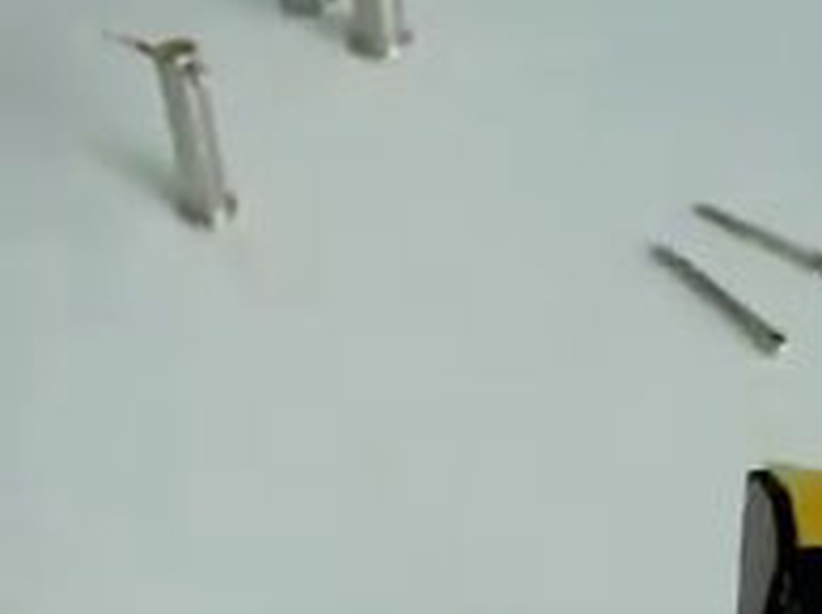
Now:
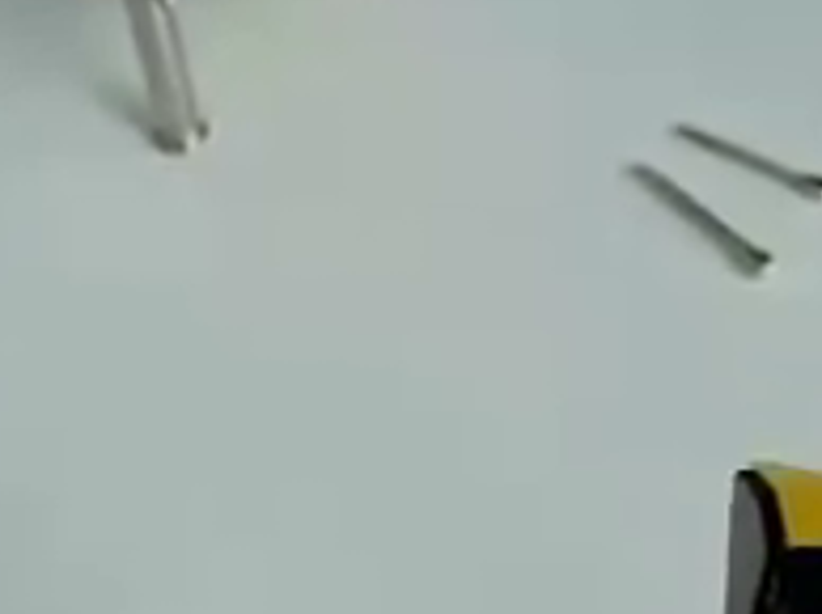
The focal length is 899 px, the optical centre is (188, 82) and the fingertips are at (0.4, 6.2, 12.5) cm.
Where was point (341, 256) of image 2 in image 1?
[365, 332]
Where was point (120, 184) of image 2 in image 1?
[143, 254]
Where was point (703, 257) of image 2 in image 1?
[719, 337]
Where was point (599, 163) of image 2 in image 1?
[618, 242]
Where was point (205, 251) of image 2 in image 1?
[226, 322]
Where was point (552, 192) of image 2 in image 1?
[573, 271]
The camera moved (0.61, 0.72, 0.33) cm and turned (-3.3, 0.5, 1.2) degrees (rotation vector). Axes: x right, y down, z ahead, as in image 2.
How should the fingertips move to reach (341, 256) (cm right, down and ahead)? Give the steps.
Same point in image 1: (365, 332)
Lens distortion: too large to triangulate
Depth by eye ≈ 23.6 cm
Right of the camera ≈ 4.1 cm
Down from the camera ≈ 4.7 cm
From the fingertips = (right, down, depth) - fingertips = (4.1, 4.7, 23.6) - (0.4, 6.2, 12.5) = (3.7, -1.5, 11.1) cm
Would closing now pinch that exact spot? no
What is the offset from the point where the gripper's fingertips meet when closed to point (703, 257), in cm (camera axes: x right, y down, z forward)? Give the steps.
Same point in image 1: (719, 337)
Lens distortion: too large to triangulate
Depth by eye ≈ 20.4 cm
Right of the camera ≈ 13.5 cm
Down from the camera ≈ 4.6 cm
From the fingertips = (right, down, depth) - fingertips = (13.5, 4.6, 20.4) - (0.4, 6.2, 12.5) = (13.1, -1.6, 7.9) cm
Would closing now pinch that exact spot? no
